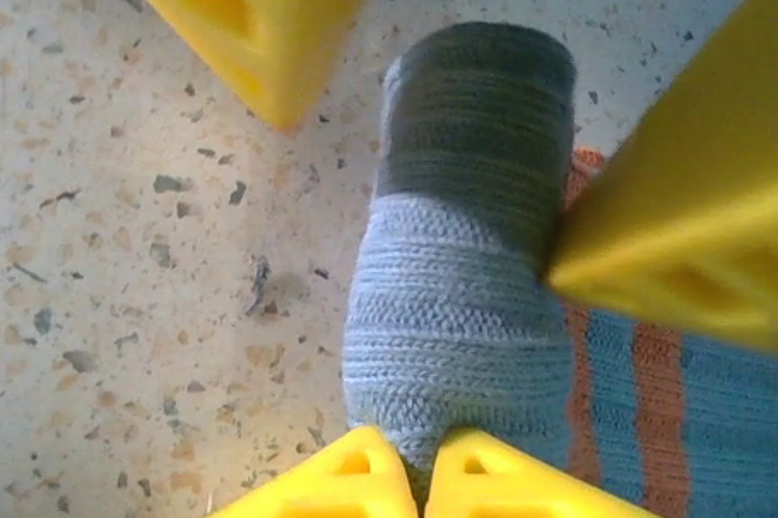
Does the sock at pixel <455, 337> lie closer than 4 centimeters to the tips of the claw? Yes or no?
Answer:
yes
